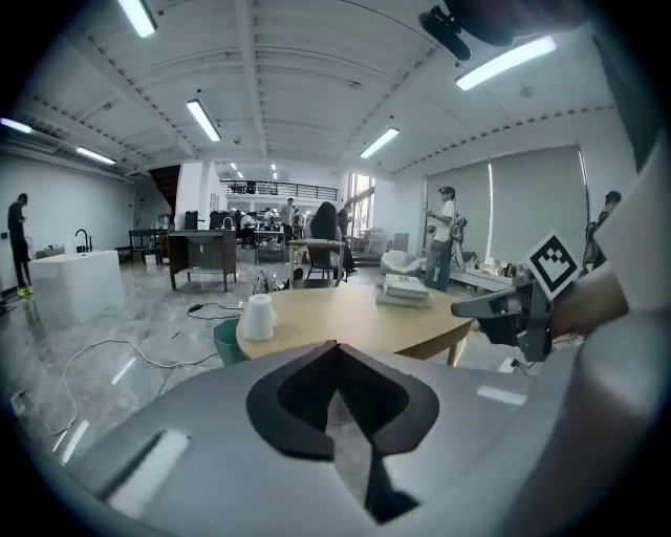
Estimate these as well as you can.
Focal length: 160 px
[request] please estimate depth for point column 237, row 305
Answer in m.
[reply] 1.45 m
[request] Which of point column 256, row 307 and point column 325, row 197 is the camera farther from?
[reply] Point column 325, row 197
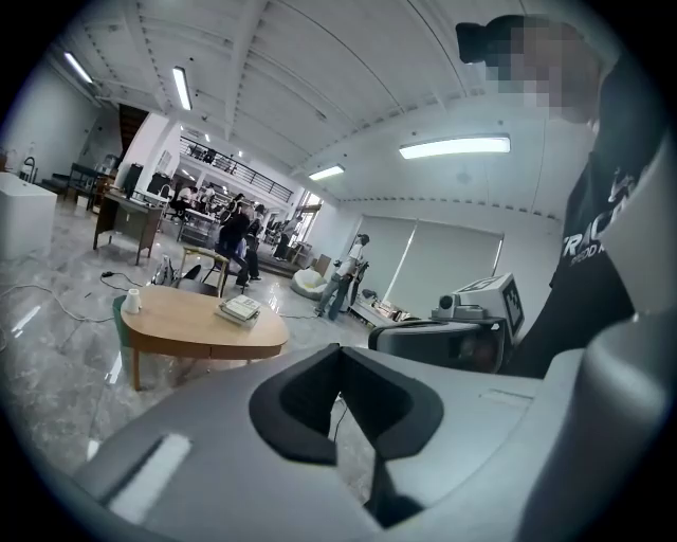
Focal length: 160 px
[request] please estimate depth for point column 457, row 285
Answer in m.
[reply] 2.49 m
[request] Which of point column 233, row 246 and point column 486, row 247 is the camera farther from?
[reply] Point column 486, row 247
